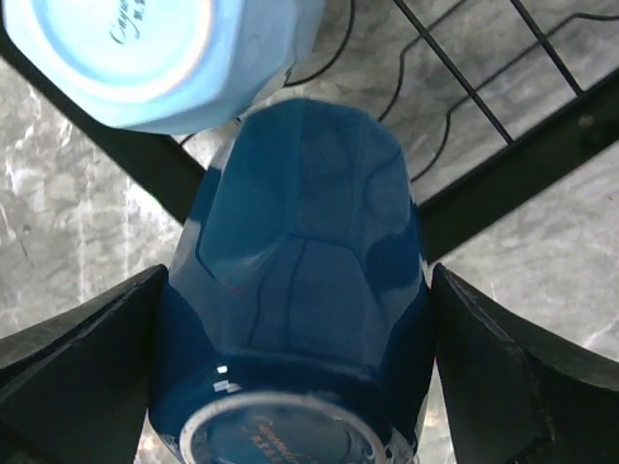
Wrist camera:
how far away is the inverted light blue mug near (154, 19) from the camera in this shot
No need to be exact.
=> 12 cm.
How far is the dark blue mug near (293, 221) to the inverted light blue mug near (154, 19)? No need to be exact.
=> 6 cm.
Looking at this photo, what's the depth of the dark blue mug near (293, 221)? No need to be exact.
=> 12 cm.
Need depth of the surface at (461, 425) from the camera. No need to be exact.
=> 12 cm.
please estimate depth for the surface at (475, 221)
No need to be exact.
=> 21 cm.
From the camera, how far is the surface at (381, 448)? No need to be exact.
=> 11 cm.
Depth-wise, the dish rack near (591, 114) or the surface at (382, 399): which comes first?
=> The surface at (382, 399).
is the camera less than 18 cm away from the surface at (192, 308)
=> Yep.
